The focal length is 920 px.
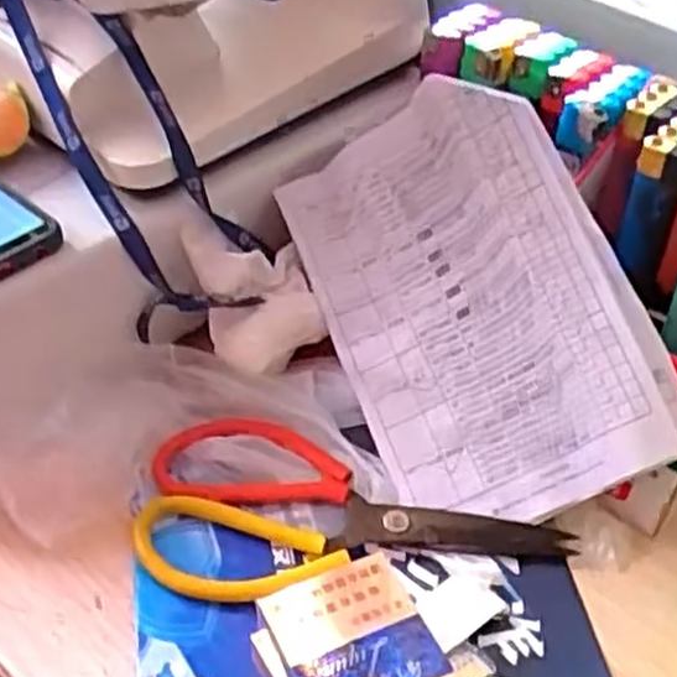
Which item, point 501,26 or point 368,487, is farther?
point 501,26

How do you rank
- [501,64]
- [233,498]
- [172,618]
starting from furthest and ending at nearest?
1. [501,64]
2. [233,498]
3. [172,618]

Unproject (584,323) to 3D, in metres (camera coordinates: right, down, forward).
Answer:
(0.106, -0.006, 0.397)

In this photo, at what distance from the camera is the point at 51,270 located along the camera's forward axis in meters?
0.431

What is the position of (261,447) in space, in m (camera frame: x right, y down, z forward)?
(-0.038, 0.054, 0.446)

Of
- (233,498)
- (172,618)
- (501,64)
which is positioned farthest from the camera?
(501,64)

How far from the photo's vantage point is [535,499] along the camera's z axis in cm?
42.4

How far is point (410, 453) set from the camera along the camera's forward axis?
449 mm

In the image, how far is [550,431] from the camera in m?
0.425

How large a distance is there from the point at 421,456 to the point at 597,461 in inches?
3.39

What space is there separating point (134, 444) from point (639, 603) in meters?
0.248

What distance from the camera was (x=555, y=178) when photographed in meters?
0.415

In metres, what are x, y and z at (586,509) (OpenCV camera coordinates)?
(0.117, 0.081, 0.427)

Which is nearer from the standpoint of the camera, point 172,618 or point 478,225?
point 172,618

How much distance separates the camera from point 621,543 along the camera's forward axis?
0.425 metres

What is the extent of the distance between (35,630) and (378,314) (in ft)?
0.729

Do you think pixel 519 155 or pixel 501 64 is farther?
pixel 501 64

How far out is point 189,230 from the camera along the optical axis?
0.456 m

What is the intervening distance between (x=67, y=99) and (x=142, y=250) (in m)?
0.084

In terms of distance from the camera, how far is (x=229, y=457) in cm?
44.3

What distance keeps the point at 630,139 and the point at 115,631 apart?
1.106ft

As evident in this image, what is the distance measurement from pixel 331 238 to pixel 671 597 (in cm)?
24.4

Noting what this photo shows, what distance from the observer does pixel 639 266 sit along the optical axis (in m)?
0.468
